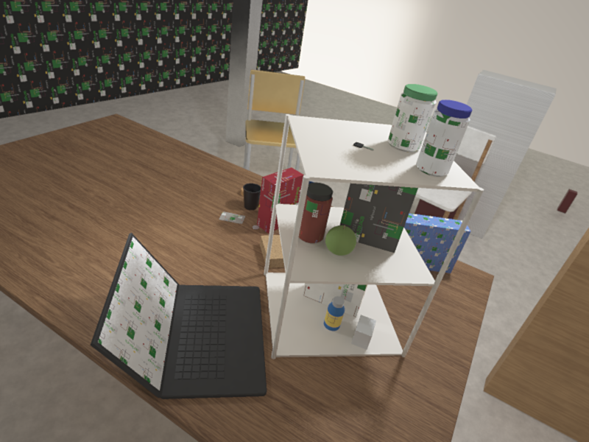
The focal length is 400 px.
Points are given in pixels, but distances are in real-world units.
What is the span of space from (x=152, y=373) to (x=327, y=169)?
1.900 feet

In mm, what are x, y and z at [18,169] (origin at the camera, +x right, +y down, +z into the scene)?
(-1056, -198, 1547)

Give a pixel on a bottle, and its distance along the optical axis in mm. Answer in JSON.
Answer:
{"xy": [334, 314], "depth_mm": 1069}

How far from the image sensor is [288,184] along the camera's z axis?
4.536ft

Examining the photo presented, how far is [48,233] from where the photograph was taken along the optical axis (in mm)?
1274

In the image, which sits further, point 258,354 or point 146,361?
point 258,354

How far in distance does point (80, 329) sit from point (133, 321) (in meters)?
0.209

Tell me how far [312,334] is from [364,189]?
419 millimetres

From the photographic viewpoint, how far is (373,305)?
121.0cm

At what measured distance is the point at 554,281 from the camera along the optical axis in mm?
1659

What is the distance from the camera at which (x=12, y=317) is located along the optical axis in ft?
6.426

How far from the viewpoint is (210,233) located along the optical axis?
139.3 centimetres

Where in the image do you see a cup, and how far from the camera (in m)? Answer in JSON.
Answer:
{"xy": [251, 196], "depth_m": 1.500}

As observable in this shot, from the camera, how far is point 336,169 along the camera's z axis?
0.770m

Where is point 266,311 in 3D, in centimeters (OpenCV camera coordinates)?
(-7.8, 25.4, 113.9)

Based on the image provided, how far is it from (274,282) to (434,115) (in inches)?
27.03

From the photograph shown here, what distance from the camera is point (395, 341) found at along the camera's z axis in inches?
43.59

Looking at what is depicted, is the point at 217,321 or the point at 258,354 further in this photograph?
the point at 217,321

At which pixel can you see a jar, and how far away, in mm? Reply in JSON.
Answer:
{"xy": [443, 138], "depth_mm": 760}

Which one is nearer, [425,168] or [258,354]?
[425,168]
